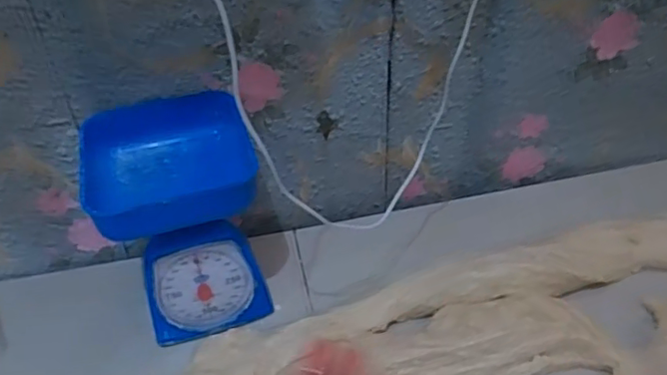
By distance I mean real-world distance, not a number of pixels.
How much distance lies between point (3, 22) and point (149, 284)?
0.267 metres

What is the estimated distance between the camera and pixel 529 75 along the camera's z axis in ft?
2.246

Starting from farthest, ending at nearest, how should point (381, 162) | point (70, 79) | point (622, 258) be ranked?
point (381, 162) > point (622, 258) > point (70, 79)

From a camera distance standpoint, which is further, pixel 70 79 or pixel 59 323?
pixel 59 323

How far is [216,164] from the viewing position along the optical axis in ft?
1.933

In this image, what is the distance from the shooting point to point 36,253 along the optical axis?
2.219 feet

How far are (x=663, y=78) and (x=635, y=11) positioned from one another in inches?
4.50

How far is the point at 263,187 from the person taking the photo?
0.700m

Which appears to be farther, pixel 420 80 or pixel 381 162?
pixel 381 162

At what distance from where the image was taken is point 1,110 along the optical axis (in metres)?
0.555

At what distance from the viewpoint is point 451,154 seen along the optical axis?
745 mm

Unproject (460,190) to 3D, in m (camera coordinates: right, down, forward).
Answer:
(0.172, 0.005, 0.789)

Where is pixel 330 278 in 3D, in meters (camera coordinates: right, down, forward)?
(-0.004, 0.105, 0.675)

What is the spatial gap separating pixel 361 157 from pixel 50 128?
34.4 cm

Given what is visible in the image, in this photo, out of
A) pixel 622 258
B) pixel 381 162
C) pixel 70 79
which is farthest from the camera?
pixel 381 162

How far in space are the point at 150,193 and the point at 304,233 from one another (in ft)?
0.714

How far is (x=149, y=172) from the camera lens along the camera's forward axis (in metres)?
0.578

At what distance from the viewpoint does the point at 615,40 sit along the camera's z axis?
0.669m

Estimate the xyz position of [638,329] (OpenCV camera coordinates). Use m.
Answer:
(0.300, 0.140, 0.575)

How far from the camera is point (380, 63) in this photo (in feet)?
2.085

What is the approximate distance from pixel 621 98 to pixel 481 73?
19.9 centimetres

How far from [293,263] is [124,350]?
21.7cm

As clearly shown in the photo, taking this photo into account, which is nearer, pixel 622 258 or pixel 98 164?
pixel 98 164
